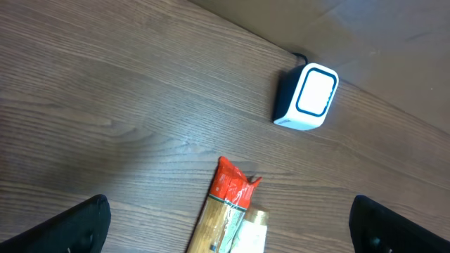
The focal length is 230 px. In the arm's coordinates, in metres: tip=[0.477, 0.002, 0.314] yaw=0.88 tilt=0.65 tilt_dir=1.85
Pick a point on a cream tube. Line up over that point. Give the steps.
Cream tube: at (249, 242)
Where the gripper would land: (150, 158)
Gap right in the picture: about 0.167 m
Gap up in the picture: about -0.147 m
Picture right, in the arm's axes = (cos(yaw), sin(yaw)) = (cos(0.88), sin(0.88)) = (0.637, 0.771)
Picture up, in the arm's axes = (-sin(yaw), cos(yaw)) = (-0.771, 0.637)
Move = gap right * picture right + gap up * picture up = 0.167 * (0.637, 0.771) + (-0.147) * (-0.771, 0.637) = (0.220, 0.035) m
Target = tip + move = (0.477, 0.002) + (0.220, 0.035) = (0.697, 0.037) m
Distance to move = sqrt(0.220^2 + 0.035^2) = 0.223 m
Already lined up (within 0.02 m)? 0.223 >= 0.02, so no
